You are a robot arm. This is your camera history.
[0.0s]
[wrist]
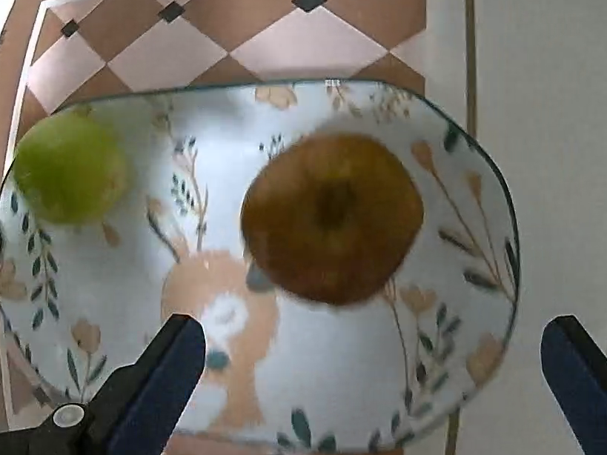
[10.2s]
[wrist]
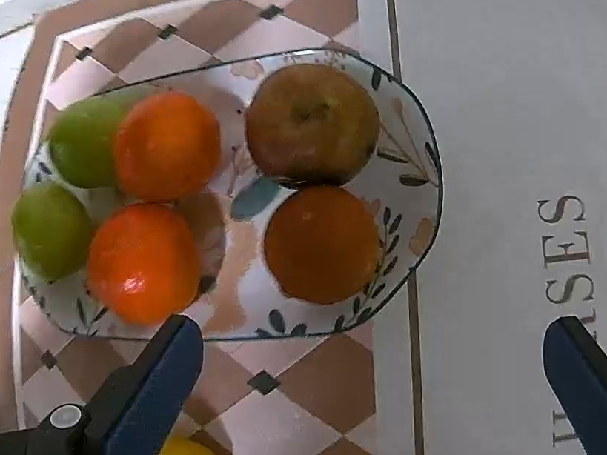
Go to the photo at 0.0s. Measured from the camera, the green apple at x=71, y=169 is 16.7 cm away.
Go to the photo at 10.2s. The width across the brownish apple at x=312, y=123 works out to 6.4 cm.
